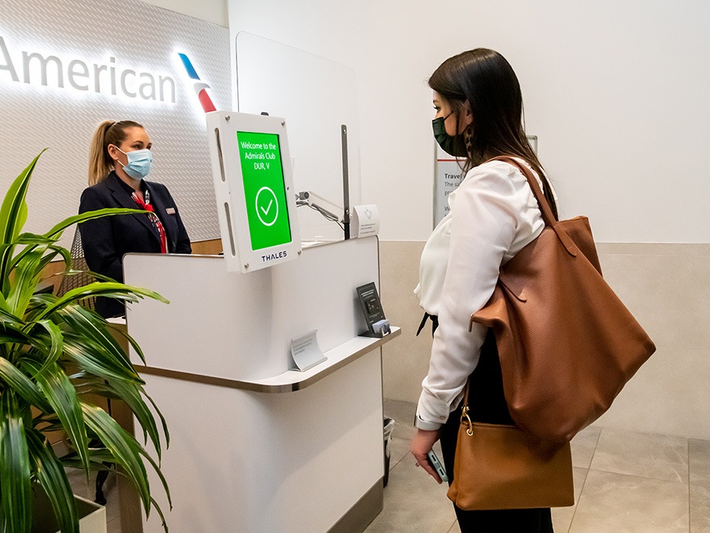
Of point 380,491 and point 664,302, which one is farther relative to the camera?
point 664,302

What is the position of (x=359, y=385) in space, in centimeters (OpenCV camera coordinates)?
(2, 46, 242)

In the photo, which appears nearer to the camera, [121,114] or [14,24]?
[14,24]

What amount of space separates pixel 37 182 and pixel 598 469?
320 centimetres

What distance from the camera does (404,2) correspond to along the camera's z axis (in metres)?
3.97

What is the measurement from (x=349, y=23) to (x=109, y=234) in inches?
88.5

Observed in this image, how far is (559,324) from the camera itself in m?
1.23

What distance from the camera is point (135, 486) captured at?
1195 mm

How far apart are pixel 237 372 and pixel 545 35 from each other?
2782mm

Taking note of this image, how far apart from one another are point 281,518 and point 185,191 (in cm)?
272

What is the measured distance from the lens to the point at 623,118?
3.48m

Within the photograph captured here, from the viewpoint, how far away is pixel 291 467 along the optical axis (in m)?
2.00

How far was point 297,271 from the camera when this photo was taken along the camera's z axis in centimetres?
201

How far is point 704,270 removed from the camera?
3398 millimetres

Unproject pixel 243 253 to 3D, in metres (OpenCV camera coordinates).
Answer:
(-0.29, -0.03, 1.64)

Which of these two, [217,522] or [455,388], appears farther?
[217,522]

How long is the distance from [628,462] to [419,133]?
222 centimetres

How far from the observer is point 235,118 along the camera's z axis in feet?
5.36

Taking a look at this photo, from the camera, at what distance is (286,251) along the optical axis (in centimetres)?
183

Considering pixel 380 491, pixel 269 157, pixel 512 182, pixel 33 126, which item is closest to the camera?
pixel 512 182

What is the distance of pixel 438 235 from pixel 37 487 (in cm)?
106

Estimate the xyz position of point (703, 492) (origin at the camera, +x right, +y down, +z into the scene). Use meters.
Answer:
(1.57, 1.02, 2.88)

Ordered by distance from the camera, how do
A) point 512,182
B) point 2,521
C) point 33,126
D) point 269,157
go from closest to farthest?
point 2,521
point 512,182
point 269,157
point 33,126
